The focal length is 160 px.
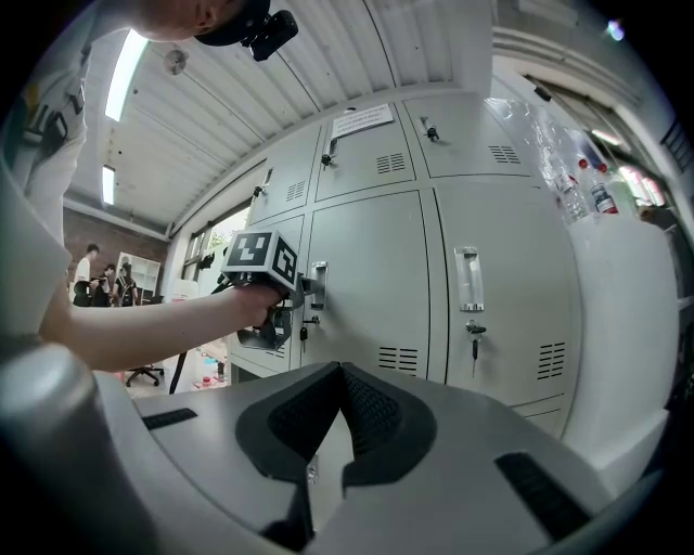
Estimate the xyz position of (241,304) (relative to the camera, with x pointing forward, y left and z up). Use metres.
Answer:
(0.190, 0.131, -0.030)

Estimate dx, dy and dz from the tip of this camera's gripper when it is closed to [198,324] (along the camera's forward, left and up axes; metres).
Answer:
(0.052, 0.170, 0.000)

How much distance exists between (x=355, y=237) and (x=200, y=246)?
3576 mm

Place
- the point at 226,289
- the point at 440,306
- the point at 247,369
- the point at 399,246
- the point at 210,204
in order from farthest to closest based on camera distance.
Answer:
the point at 210,204, the point at 247,369, the point at 399,246, the point at 440,306, the point at 226,289

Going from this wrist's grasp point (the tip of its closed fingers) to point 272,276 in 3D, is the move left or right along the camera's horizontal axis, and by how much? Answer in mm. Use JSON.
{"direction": "left", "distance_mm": 82}

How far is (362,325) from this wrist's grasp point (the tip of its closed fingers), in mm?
196

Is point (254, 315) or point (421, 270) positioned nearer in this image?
point (254, 315)

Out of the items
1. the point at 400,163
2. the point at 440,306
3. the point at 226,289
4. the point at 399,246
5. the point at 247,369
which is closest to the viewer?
the point at 226,289

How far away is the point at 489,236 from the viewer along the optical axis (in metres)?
0.234

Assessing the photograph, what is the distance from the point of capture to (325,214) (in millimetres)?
393

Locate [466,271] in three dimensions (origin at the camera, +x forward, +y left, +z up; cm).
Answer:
(24.1, -20.8, 1.6)

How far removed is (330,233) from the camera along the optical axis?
0.373 metres

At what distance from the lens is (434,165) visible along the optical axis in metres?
0.304

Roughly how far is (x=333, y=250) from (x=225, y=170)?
260.7 cm

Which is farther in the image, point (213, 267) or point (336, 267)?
point (213, 267)

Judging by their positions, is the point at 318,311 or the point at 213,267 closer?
the point at 318,311

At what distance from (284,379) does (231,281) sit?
16.9 centimetres

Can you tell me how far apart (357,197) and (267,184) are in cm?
41.7

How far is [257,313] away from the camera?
0.682 ft

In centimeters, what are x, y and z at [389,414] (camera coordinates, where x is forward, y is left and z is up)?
(6.0, -2.0, -6.0)

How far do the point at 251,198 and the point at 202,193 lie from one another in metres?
1.095

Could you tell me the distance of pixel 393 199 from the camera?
0.326m

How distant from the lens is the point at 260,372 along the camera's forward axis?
0.376m

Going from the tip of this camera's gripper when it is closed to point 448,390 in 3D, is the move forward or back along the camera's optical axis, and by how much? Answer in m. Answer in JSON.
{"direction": "back", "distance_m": 0.042}

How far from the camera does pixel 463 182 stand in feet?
0.884

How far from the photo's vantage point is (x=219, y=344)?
181.1cm

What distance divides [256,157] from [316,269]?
77.88 inches
